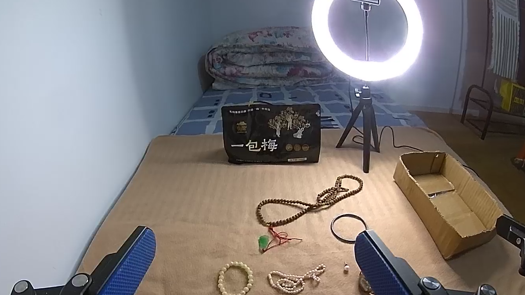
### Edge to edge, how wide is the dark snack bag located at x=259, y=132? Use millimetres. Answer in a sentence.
In reality, the dark snack bag located at x=259, y=132 is 143 mm wide.

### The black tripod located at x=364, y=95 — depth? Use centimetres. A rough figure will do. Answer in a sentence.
In camera coordinates, the black tripod located at x=364, y=95 has a depth of 52 cm.

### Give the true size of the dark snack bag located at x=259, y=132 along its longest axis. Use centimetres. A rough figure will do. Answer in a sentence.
Physically, the dark snack bag located at x=259, y=132 is about 23 cm in length.

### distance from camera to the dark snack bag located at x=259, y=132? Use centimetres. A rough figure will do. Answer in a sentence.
The distance between the lens and the dark snack bag located at x=259, y=132 is 58 cm.

